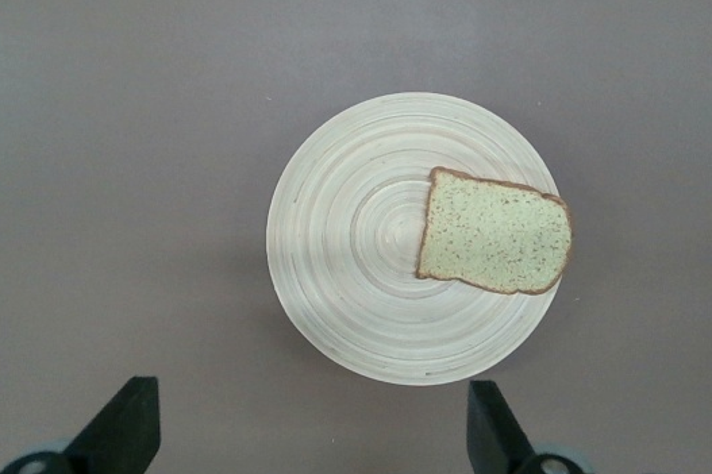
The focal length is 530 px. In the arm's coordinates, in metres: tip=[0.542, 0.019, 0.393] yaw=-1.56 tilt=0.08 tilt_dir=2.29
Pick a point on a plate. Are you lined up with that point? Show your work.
Plate: at (346, 220)
Spot straight below the gripper: (360, 200)
Offset right in the picture ≈ -0.015 m
Offset up in the picture ≈ -0.021 m
Picture right, in the arm's axes = (cos(yaw), sin(yaw)) = (cos(-1.56), sin(-1.56)) = (0.011, -1.000)
Picture up, in the arm's axes = (-sin(yaw), cos(yaw)) = (1.000, 0.011)
Move = offset right × picture right + offset up × picture up = -0.015 × (0.011, -1.000) + (-0.021) × (1.000, 0.011) = (-0.021, 0.015) m
Goal = tip + move = (0.542, 0.019) + (-0.021, 0.015) = (0.521, 0.034) m
Length of the move = √((-0.021)² + 0.015²) = 0.026 m
Lined up (within 0.02 m)? 0.026 ≥ 0.02, so no
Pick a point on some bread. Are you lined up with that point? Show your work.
Bread: at (499, 237)
Spot straight below the gripper: (360, 200)
Offset right in the picture ≈ 0.136 m
Offset up in the picture ≈ -0.032 m
Picture right, in the arm's axes = (cos(yaw), sin(yaw)) = (cos(-1.56), sin(-1.56)) = (0.011, -1.000)
Picture up, in the arm's axes = (-sin(yaw), cos(yaw)) = (1.000, 0.011)
Move = offset right × picture right + offset up × picture up = 0.136 × (0.011, -1.000) + (-0.032) × (1.000, 0.011) = (-0.031, -0.136) m
Goal = tip + move = (0.542, 0.019) + (-0.031, -0.136) = (0.511, -0.117) m
Length of the move = √((-0.031)² + (-0.136)²) = 0.139 m
Lined up (within 0.02 m)? 0.139 ≥ 0.02, so no
